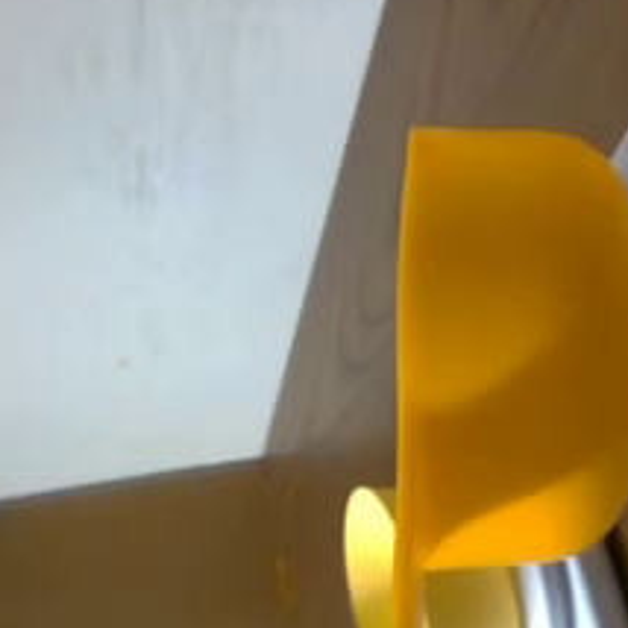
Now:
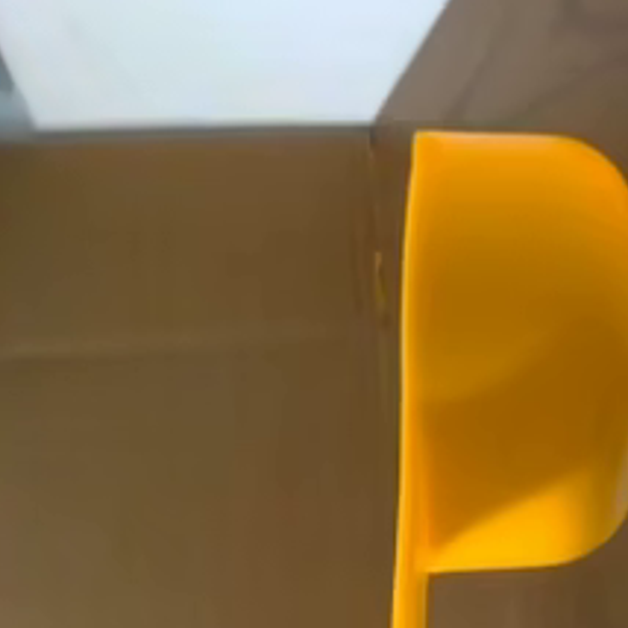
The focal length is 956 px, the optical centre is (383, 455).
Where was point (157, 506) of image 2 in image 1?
out of view
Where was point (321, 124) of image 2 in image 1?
[221, 462]
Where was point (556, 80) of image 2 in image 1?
[346, 405]
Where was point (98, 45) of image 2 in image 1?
[30, 431]
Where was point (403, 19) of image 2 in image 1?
[258, 378]
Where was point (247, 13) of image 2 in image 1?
[139, 392]
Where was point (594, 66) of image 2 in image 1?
[360, 393]
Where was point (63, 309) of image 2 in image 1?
out of view
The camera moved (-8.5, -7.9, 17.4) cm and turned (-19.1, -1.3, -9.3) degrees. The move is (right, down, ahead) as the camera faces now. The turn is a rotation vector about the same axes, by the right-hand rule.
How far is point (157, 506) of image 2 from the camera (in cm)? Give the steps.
In image 1: out of view, so can't triangulate
Depth by eye ≈ 98.5 cm
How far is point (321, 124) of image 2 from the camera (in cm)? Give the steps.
In image 1: (221, 462)
Lens distortion: small
Without the rotation = (221, 462) rotated by (19.1, 1.3, 9.3) degrees = (262, 107)
Disparity in x = 262 - 321 = -59 px
Pixels from centre = 262 - 383 = -121 px
Depth = (focal length * move right - pixels from centre * move ahead) / disparity = (956 * (-8.5) - (-121) * 17.4) / (-59) = (-8126 - (-2105.4)) / (-59) = -6020.6 / (-59) = 102.0 cm
